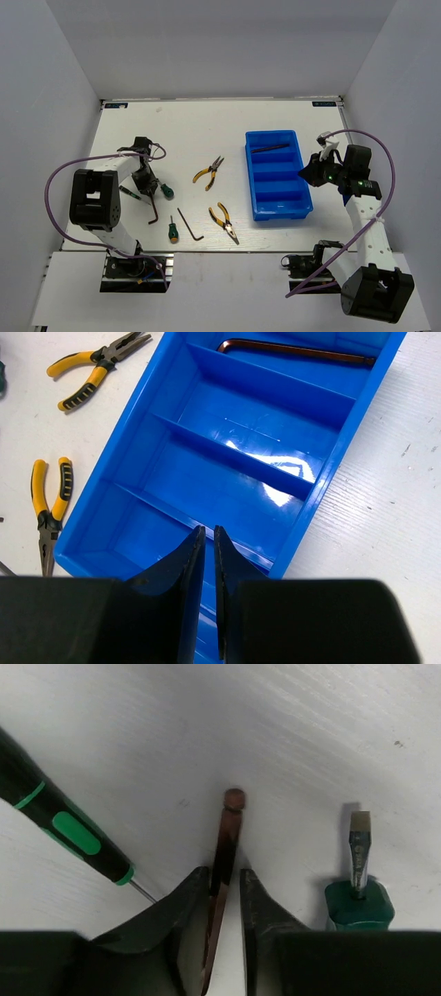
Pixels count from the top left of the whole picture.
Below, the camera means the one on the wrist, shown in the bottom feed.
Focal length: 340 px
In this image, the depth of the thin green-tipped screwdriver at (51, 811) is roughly 12.4 centimetres.
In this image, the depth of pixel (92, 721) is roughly 11.2 centimetres.
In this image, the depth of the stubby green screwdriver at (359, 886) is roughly 13.1 centimetres.
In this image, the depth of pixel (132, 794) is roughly 12.8 centimetres.
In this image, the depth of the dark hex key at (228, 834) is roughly 13.1 centimetres.
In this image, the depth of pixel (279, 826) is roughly 13.0 centimetres.
